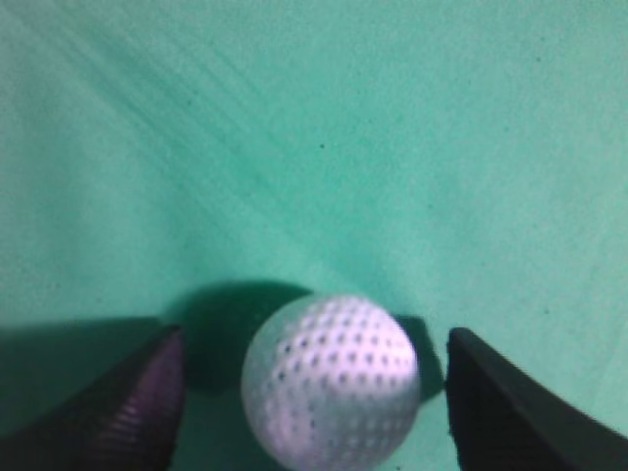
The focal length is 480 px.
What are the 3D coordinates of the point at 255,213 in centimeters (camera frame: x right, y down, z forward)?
(-1.8, -0.1, 14.2)

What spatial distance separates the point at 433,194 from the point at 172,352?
87 millimetres

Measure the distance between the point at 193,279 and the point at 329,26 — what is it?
0.084 m

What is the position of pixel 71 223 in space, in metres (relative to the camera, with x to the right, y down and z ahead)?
(-0.069, 0.001, 0.136)

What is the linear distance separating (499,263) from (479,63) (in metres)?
0.061

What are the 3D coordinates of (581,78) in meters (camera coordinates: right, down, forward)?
(0.081, -0.043, 0.149)

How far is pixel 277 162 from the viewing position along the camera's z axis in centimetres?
14.2

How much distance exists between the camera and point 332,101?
0.144 m

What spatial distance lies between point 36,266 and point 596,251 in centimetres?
16.3

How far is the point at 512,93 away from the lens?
148mm

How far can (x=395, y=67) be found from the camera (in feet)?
0.479

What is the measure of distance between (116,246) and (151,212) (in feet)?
0.045

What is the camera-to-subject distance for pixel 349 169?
0.473 feet

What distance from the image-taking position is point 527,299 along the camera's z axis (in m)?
0.147

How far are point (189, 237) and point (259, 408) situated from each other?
0.056 metres

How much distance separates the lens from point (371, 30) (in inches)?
5.73

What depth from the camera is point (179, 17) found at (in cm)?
13.6

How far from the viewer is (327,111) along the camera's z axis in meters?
0.144
